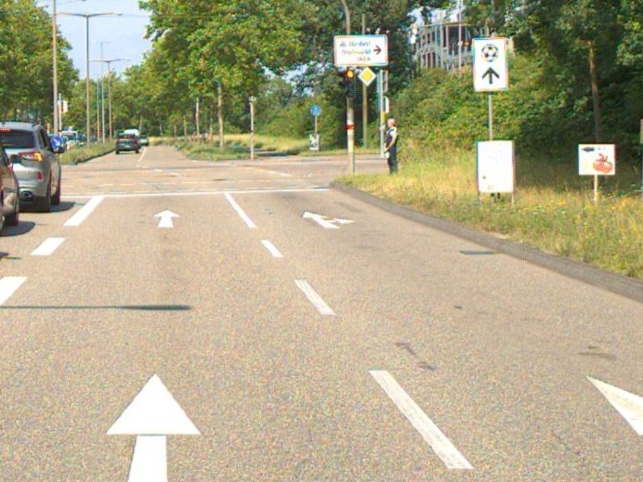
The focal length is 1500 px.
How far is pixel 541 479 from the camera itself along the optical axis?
6858mm

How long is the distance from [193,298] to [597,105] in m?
19.0

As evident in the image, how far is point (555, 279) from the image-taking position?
16.3 m

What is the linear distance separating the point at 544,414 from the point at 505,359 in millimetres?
2032

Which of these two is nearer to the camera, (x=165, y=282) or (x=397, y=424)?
(x=397, y=424)

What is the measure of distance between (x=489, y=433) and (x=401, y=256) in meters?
11.0

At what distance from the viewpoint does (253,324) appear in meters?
12.1

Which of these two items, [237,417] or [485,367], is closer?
[237,417]

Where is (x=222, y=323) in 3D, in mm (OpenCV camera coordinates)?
(-798, 636, 12117)

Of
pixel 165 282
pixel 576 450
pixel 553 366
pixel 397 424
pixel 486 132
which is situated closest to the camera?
pixel 576 450

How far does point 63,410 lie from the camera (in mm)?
8450

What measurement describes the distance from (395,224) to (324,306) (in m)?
12.2

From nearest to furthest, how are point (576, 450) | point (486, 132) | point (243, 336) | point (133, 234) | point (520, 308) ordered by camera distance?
point (576, 450) < point (243, 336) < point (520, 308) < point (133, 234) < point (486, 132)

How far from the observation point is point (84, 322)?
476 inches

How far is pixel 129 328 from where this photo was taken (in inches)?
461

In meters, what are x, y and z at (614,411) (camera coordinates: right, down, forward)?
(1.61, 0.89, 8.51)

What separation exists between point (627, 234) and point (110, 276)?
5.95m

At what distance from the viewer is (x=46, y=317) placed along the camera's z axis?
40.5 ft

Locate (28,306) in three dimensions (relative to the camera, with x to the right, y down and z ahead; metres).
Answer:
(-2.56, 0.56, 13.00)

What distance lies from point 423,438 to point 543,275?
30.5 ft

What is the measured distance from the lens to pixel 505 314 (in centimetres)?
1300

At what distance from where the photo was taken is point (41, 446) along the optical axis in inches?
289

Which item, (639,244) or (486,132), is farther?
(486,132)
